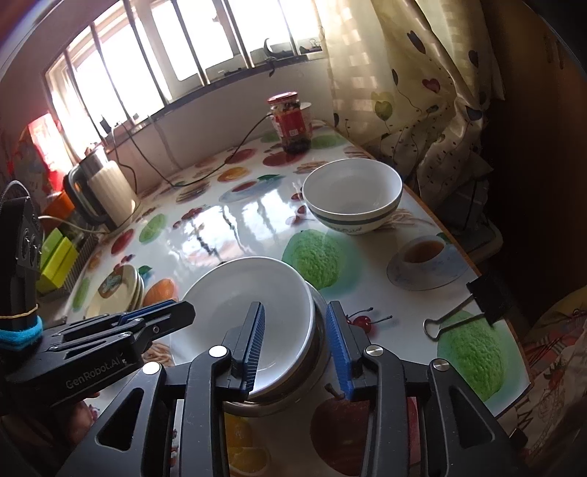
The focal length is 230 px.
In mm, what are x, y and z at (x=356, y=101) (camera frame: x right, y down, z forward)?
(158, -370, 462)

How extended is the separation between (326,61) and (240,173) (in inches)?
15.28

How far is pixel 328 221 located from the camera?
22.0 cm

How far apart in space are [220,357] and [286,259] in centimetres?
19.6

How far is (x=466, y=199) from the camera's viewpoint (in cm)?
49.2

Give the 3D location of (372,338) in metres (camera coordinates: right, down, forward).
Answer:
(0.069, 0.077, 0.176)

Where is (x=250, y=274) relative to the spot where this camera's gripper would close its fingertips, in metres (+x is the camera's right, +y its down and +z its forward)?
(-0.035, -0.016, 0.051)

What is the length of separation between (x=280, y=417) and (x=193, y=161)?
72.7 cm

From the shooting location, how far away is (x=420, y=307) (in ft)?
0.590

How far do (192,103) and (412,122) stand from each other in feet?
1.998

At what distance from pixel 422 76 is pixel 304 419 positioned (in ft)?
2.343

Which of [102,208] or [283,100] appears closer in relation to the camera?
[283,100]

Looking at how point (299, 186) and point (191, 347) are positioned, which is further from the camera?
point (299, 186)

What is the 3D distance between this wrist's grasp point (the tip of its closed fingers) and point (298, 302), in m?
0.021

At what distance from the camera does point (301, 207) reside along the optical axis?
325mm

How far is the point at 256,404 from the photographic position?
12.1cm

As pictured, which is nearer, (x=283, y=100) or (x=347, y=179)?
(x=347, y=179)

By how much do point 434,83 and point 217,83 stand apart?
1.982 ft

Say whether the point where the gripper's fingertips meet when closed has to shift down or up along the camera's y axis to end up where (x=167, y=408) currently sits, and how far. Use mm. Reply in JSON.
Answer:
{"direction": "down", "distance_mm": 19}

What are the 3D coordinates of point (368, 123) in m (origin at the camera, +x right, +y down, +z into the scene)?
(0.188, -0.315, 0.479)

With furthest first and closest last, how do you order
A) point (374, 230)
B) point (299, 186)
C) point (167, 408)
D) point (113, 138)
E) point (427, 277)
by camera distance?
point (113, 138), point (299, 186), point (374, 230), point (427, 277), point (167, 408)

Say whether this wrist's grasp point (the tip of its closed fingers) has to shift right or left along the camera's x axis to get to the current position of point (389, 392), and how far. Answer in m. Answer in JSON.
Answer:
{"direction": "right", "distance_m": 0.028}

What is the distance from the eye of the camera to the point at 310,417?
0.144 m

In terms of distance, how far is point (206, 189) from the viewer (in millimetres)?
470

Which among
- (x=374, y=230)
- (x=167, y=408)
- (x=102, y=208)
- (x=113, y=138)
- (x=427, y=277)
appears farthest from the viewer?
(x=113, y=138)

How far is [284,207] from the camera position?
13.30 inches

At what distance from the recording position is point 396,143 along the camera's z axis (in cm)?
46.2
